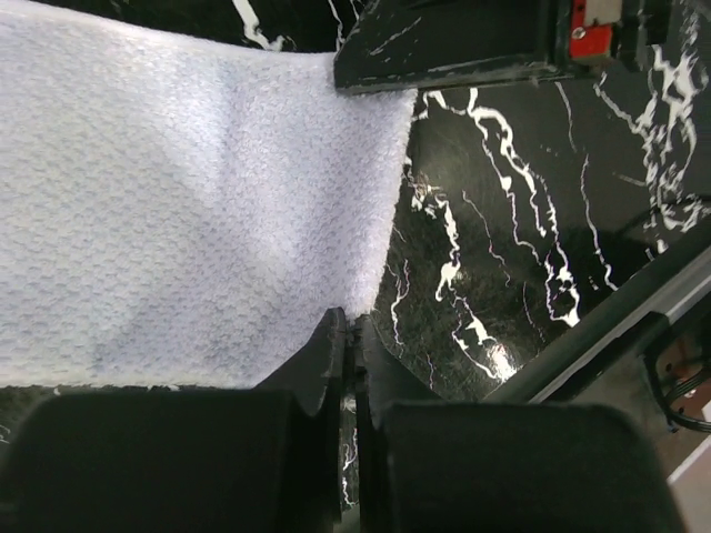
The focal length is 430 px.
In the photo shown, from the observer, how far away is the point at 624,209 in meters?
0.26

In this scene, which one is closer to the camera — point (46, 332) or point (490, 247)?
point (46, 332)

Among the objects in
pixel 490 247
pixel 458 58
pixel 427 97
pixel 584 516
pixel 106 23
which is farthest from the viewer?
pixel 490 247

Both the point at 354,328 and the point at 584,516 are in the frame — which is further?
the point at 354,328

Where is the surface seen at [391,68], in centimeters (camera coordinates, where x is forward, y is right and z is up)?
(13.9, 1.1, 6.5)

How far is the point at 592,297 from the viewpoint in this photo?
26.5 cm

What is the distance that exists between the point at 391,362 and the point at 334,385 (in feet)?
0.06

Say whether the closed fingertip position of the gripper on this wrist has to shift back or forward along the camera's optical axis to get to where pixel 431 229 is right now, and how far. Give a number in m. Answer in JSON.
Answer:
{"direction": "forward", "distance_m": 0.066}

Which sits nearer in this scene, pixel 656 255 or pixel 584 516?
pixel 584 516

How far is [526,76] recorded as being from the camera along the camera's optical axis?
0.13 m

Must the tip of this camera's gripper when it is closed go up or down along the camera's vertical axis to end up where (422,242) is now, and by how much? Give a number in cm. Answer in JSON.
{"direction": "up", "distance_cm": 3.3}

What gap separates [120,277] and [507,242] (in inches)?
7.27

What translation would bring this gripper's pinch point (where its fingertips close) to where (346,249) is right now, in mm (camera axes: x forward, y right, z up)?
(3, -2, 27)

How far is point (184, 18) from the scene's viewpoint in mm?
161

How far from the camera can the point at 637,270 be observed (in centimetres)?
27.6

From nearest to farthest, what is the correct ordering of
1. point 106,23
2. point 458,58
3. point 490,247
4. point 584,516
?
point 584,516 → point 458,58 → point 106,23 → point 490,247

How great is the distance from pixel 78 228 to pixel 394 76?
4.66 inches

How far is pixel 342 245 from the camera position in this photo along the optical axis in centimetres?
15.3

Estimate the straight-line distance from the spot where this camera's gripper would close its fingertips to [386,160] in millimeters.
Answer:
61

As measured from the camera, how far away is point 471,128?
0.704 feet

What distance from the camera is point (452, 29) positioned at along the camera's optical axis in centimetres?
12.3

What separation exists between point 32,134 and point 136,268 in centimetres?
5.3

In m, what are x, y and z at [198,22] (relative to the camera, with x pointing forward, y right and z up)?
(0.163, -0.060, 0.094)

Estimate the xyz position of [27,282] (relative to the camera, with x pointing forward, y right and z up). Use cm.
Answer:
(14.2, -10.9, -0.4)

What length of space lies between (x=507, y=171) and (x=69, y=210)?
0.20 m

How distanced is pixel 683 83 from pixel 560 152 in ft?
0.35

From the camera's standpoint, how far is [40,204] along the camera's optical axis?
0.469 ft
